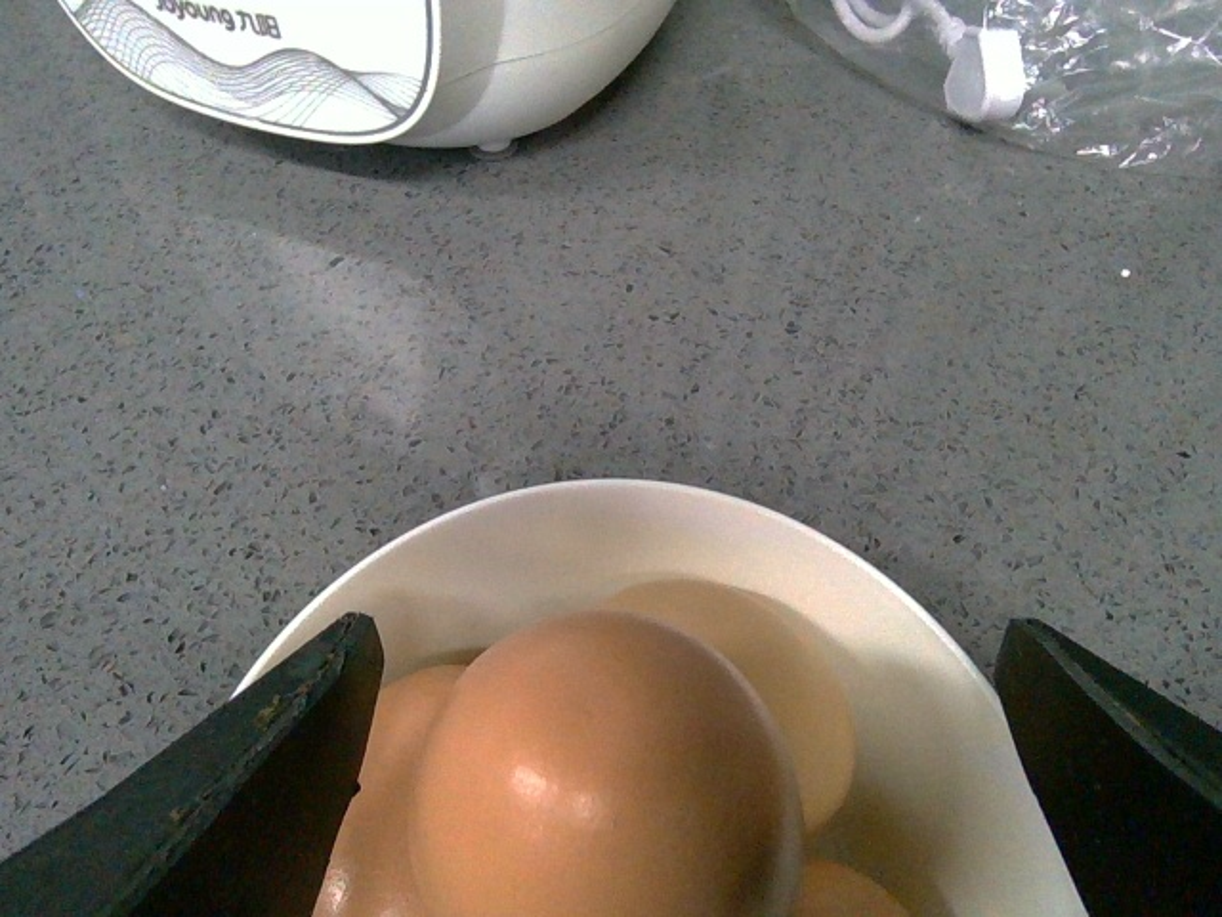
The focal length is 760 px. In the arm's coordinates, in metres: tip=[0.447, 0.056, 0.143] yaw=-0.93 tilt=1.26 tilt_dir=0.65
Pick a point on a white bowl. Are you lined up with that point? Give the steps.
White bowl: pixel (940, 820)
Going straight down, the gripper lands at: (655, 800)
Offset right in the image ~ 0.041 m
Offset up in the image ~ -0.013 m
Image right, in the arm's axes = (cos(yaw), sin(yaw)) = (cos(-0.93), sin(-0.93)) = (0.598, -0.802)
Image up, in the arm's axes = (-sin(yaw), cos(yaw)) = (0.802, 0.598)
Move = offset right * image right + offset up * image up = 0.041 * (0.598, -0.802) + (-0.013) * (0.802, 0.598) = (0.014, -0.041) m
Target = tip + move = (0.447, 0.056) + (0.014, -0.041) = (0.461, 0.015) m
Length of the move = sqrt(0.014**2 + (-0.041)**2) = 0.043 m
Lined up (within 0.02 m)? 0.043 >= 0.02, so no
